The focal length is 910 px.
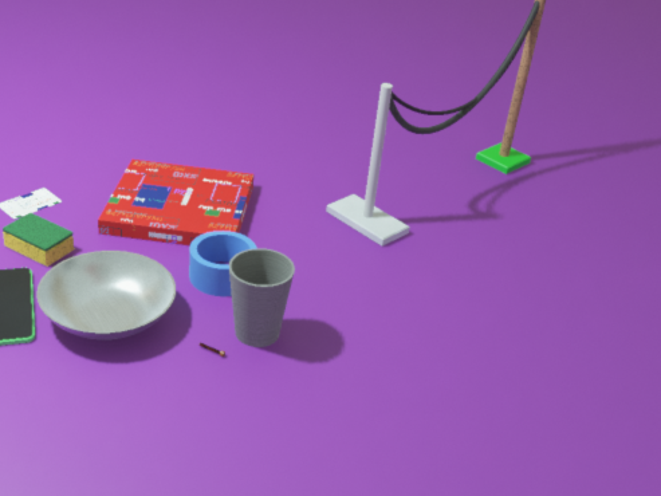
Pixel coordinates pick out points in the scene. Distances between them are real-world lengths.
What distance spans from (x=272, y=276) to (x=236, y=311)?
0.07 m

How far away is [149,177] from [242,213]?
179 millimetres

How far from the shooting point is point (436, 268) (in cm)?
137.6

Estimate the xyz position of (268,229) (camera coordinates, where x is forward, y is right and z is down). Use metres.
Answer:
(1.419, -0.097, -0.028)

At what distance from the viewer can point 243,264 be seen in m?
1.18

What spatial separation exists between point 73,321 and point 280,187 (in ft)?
1.58

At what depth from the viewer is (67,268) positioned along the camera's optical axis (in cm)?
122.4

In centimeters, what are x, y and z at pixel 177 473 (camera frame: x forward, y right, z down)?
(99.0, -16.8, 24.9)

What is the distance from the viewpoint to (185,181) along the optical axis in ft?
4.80

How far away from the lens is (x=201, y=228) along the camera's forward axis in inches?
53.30

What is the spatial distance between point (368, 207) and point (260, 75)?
599mm

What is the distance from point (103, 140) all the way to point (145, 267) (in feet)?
1.48

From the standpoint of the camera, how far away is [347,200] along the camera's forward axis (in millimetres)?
1488

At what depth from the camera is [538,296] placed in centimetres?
134.2

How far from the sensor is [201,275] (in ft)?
4.11

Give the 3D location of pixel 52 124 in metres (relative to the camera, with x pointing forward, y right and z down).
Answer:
(1.644, -0.513, -0.230)

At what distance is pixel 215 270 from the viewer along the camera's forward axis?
1.24 metres

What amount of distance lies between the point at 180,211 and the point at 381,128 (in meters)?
0.33
